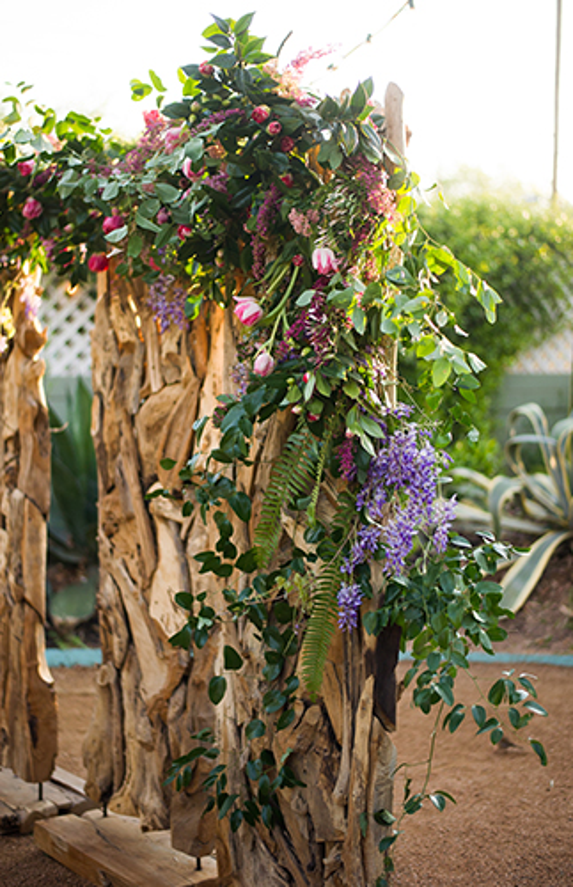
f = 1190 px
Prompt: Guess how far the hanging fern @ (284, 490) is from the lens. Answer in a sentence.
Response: The hanging fern @ (284, 490) is at a depth of 2.32 metres.

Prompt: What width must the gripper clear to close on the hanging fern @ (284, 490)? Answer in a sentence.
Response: The span of the hanging fern @ (284, 490) from edge to edge is 0.07 metres.

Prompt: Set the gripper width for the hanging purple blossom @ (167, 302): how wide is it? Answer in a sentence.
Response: The real width of the hanging purple blossom @ (167, 302) is roughly 0.08 metres.

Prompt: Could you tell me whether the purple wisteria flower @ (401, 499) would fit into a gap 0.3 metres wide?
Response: yes

